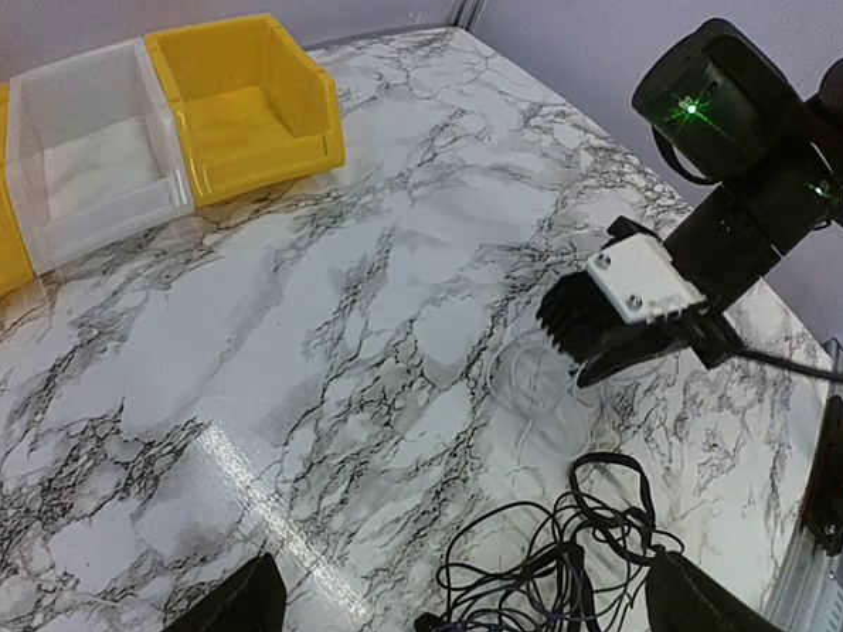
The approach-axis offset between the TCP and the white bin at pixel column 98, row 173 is 261 millimeters.
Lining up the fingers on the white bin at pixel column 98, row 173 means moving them 296 millimeters left and 85 millimeters up.
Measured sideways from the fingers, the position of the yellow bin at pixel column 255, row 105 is 195 millimeters left.
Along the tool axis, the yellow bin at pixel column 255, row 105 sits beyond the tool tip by 377 millimeters.
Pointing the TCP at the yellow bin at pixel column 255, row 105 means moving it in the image up.
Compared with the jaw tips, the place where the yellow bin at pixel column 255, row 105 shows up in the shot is higher.
